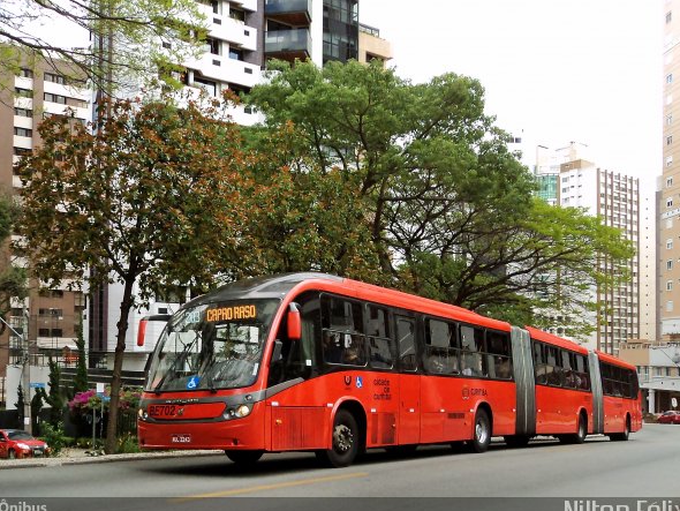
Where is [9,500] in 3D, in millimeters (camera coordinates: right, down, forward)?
(-3427, 2536, 9566)

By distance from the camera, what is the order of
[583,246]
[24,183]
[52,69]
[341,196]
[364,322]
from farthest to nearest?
[583,246], [341,196], [24,183], [364,322], [52,69]

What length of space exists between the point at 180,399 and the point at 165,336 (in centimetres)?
135

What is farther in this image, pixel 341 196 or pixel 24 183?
pixel 341 196

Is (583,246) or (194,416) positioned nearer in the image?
(194,416)

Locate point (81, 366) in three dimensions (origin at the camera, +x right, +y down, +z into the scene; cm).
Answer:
(-978, 418, 3482)

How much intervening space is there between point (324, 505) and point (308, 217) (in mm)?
15709

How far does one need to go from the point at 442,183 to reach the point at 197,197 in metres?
14.4

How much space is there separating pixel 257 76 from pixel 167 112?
3877cm

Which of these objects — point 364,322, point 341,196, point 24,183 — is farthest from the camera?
point 341,196

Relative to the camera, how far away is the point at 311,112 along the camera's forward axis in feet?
98.6

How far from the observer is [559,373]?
88.3ft

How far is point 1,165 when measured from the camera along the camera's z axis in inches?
3089

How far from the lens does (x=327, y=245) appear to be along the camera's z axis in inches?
992

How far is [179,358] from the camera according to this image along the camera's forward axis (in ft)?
45.7

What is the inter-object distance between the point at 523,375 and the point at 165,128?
11.1m

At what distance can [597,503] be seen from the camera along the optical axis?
35.3 ft

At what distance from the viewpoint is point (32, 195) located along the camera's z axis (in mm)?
18532

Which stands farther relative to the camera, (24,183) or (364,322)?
(24,183)

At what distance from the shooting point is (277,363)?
1357cm

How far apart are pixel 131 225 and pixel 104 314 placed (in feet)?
134

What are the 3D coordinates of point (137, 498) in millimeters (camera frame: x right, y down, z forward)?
(-2190, 2633, 9992)

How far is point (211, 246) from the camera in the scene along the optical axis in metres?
18.9
